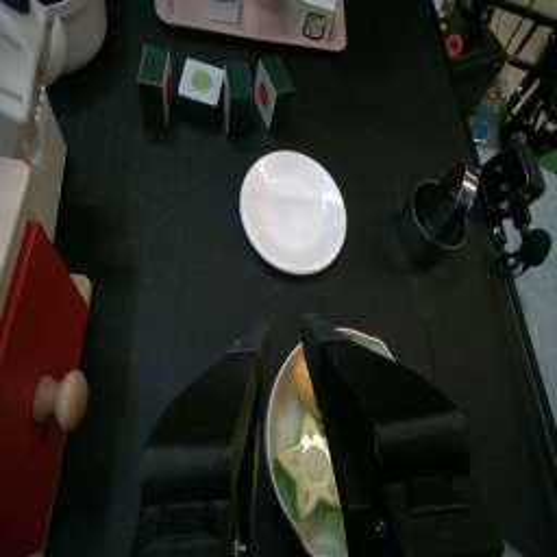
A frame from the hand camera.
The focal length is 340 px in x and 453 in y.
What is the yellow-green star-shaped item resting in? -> It is resting in the pale dish beneath your gripper.
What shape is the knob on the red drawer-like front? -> The knob is rounded, like a ball.
Is the spot at (64, 283) or is the spot seen at (286, 421) the farther one from the camera? -> the spot seen at (286, 421)
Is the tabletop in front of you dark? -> Yes, the tabletop is dark.
